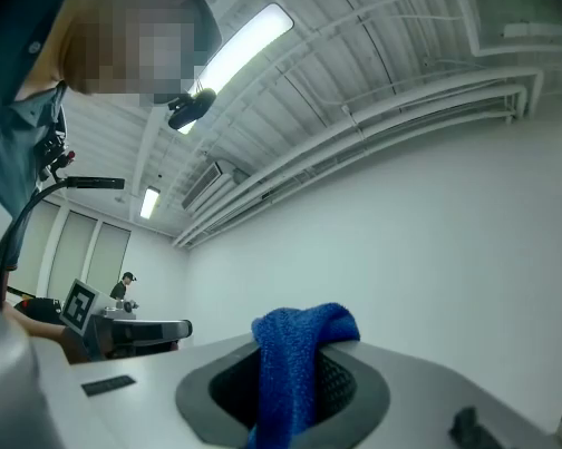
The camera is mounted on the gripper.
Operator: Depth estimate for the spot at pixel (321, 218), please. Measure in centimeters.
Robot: 147.0
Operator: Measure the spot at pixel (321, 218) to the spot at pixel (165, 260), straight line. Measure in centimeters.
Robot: 346.1
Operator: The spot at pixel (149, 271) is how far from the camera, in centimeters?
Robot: 290.8
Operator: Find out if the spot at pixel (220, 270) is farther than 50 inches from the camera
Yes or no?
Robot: yes
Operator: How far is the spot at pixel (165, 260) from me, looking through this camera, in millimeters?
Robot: 3216
